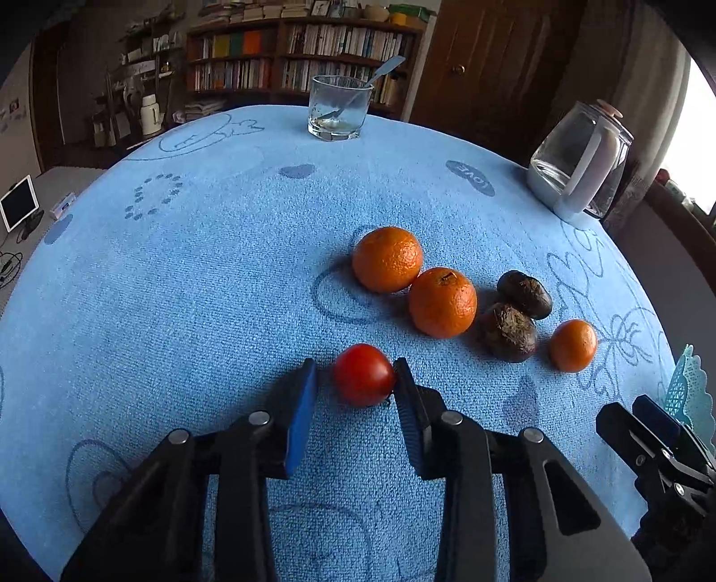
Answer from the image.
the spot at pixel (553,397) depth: 135 mm
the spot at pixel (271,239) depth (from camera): 168 mm
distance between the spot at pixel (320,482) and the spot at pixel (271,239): 140 mm
